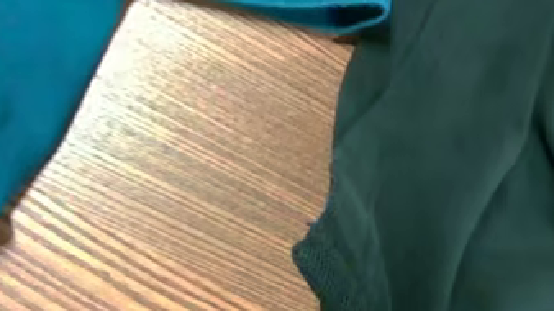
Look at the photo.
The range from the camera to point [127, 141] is 24 centimeters.
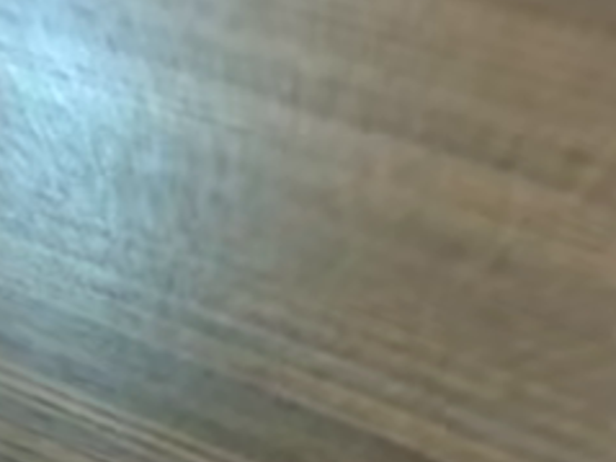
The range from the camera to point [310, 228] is 16 centimeters.
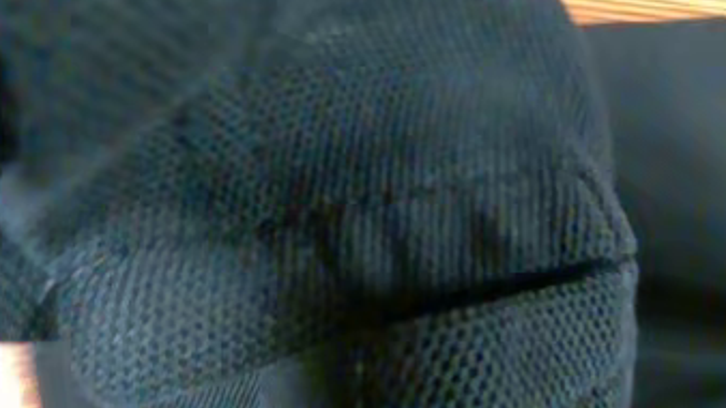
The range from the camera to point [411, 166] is 7 centimeters.
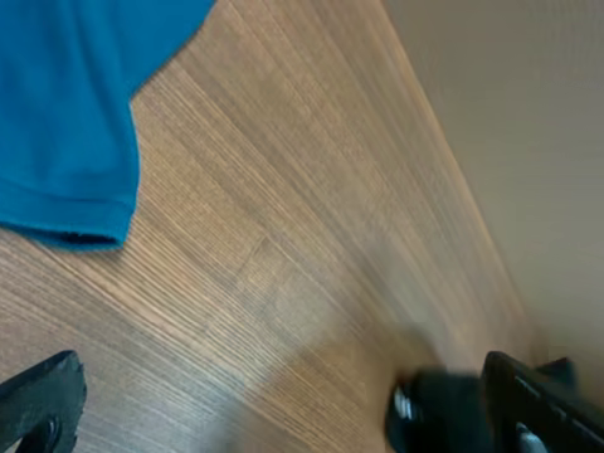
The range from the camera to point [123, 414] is 22 centimeters.
